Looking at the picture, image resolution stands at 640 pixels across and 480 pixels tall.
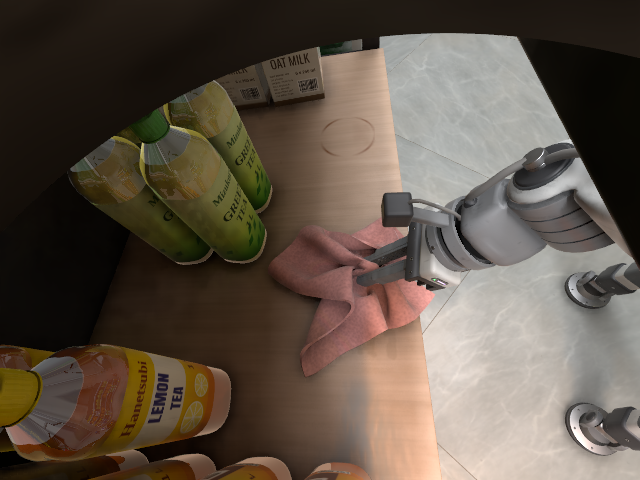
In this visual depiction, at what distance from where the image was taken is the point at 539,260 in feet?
2.78

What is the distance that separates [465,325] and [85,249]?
852 mm

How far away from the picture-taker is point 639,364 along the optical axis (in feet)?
2.29

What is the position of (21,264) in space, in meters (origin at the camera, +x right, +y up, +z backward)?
(-0.373, -0.031, -0.371)

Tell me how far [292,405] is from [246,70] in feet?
1.93

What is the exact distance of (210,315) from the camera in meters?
0.44

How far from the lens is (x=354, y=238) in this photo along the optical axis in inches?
16.85

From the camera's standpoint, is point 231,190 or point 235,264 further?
point 235,264

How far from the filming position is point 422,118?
1183 mm

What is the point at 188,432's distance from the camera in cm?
30.0

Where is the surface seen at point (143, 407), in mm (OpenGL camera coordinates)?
(-139, -132, -234)

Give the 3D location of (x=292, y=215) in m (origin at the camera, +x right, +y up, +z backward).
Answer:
(-0.047, 0.042, -0.505)

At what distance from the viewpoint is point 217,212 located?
353 millimetres

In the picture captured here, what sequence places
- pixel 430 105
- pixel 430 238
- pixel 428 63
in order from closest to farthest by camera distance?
pixel 430 238
pixel 430 105
pixel 428 63

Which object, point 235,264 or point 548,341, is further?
point 548,341

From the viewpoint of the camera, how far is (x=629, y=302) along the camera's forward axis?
2.502ft

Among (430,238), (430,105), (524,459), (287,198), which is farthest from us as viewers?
(430,105)

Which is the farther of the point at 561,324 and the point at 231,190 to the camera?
the point at 561,324

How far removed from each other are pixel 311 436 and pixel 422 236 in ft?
0.87

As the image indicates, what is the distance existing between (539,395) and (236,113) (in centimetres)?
87.9

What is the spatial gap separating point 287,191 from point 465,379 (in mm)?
638

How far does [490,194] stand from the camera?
0.24m

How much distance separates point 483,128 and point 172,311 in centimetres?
118.5
